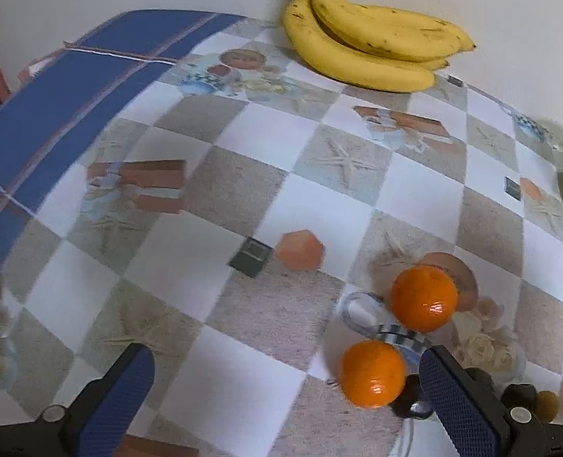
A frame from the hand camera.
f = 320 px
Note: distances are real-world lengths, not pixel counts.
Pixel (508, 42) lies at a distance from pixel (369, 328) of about 14.6 in.
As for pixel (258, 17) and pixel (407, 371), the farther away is pixel (258, 17).
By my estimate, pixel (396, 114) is 11.0 in from the camera.
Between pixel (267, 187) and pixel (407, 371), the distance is 6.1 in.
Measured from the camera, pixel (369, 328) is 7.1 in away.
